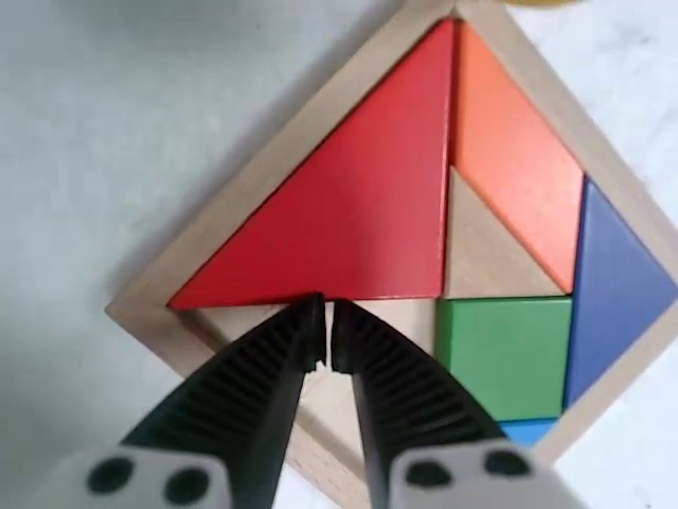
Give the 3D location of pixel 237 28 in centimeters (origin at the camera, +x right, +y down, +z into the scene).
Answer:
(-2.3, -5.3, 11.7)

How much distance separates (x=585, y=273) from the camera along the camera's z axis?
0.425ft

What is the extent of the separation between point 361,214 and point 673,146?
0.093 m

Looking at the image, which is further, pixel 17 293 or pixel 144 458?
pixel 17 293

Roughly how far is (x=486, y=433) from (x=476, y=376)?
51 mm

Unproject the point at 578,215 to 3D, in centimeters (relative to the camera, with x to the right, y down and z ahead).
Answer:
(6.5, -0.8, 12.8)

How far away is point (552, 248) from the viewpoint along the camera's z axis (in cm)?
12.8

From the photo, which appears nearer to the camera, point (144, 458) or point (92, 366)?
point (144, 458)

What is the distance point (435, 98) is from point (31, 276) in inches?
4.26

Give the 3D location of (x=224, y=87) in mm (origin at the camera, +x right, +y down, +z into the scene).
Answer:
(-27, -39, 118)

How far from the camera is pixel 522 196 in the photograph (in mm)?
124

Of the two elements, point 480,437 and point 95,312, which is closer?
point 480,437

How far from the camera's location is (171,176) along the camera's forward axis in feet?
0.392

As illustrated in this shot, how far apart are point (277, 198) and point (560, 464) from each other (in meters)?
0.115

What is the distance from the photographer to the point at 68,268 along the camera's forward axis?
0.119 metres

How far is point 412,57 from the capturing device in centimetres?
11.6

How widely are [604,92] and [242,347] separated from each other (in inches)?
4.60

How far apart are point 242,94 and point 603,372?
4.84 inches

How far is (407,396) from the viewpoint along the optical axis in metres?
0.092

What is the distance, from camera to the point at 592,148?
125mm

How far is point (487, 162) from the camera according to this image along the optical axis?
4.79 inches
